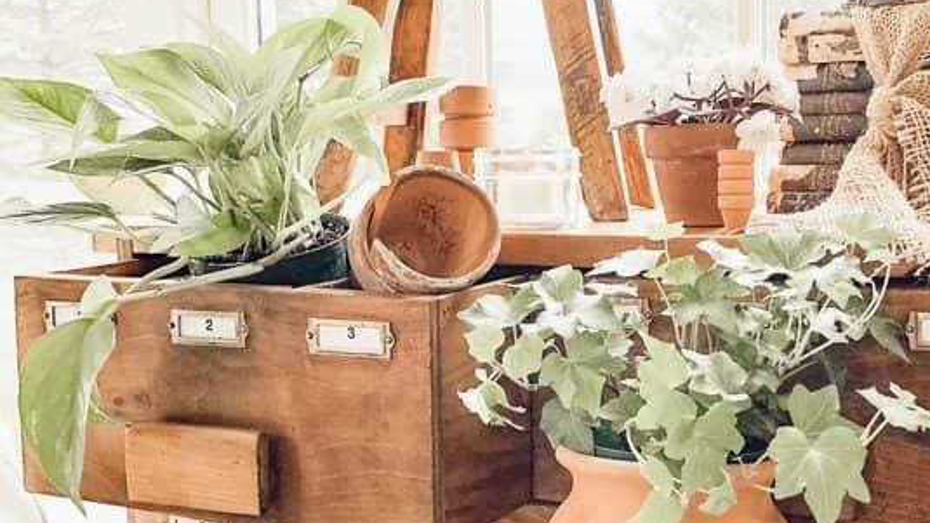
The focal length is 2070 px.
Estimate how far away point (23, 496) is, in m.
1.444
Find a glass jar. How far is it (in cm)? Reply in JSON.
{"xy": [531, 185], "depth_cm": 147.3}
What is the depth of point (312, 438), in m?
1.359
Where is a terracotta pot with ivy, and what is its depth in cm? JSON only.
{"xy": [694, 419], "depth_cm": 120.0}
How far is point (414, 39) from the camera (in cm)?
164.6
